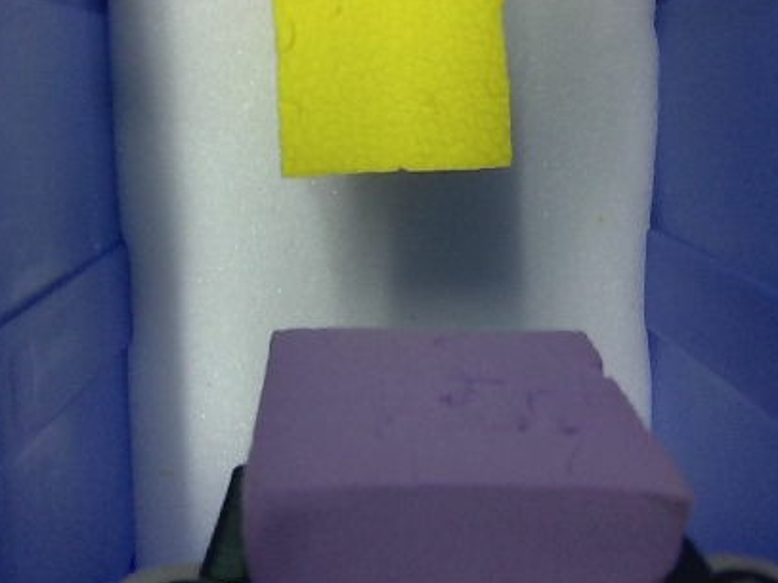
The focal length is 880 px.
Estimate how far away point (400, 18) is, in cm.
21.4
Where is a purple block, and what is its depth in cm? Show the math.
Location: (465, 499)
Edges: (243, 490), (685, 490)
Size in pixels = 685 - 243 = 442 px
Actual size ≈ 6.1 cm
Depth = focal length * actual size / size in pixels = 880 * 6.1 / 442 = 12.1 cm
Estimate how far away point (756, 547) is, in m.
0.22
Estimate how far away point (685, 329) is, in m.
0.26
